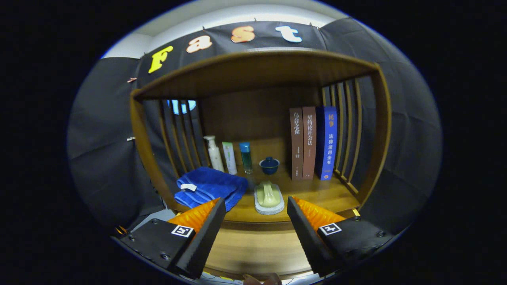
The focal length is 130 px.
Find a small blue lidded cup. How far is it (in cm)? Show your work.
Pixel: (269, 164)
Edge pixels: (262, 171), (278, 160)
Span in the image = √((278 − 262)² + (171 − 160)²) = 19 px
Actual span ≈ 7.3 cm
Distance from the camera = focal length × actual span / span in the image = 130 × 7.3 / 19 = 49.9 cm
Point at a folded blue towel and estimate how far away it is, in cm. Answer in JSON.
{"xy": [210, 188], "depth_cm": 31.7}
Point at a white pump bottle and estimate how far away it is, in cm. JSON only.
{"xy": [214, 153], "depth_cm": 48.3}
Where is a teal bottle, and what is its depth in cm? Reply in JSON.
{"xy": [246, 156], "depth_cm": 48.1}
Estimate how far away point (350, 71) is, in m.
0.183
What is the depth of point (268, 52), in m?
0.144
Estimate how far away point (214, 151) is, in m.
0.483
